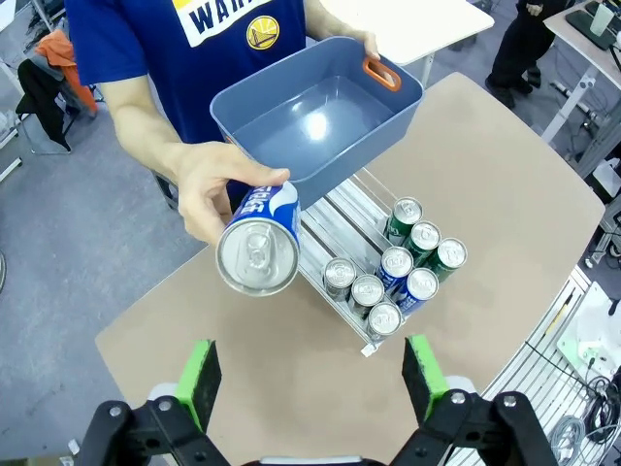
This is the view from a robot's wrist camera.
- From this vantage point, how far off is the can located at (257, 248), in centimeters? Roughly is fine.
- about 23 centimeters
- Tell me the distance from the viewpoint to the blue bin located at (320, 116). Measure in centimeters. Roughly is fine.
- about 56 centimeters
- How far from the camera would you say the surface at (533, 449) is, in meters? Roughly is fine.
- about 0.07 meters
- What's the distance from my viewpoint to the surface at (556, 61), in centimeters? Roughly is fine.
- about 225 centimeters
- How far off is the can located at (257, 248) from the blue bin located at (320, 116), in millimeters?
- about 388 millimeters
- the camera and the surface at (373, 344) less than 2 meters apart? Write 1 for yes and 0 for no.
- 1
